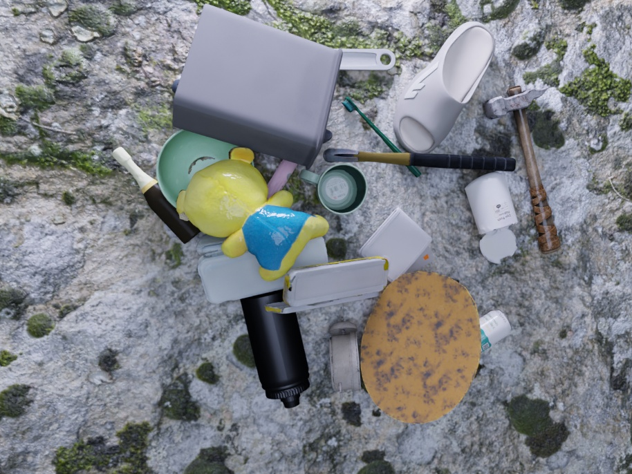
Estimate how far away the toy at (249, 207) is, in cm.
97.6
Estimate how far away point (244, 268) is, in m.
1.021
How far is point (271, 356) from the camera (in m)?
1.046
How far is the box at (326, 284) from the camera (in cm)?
105.0
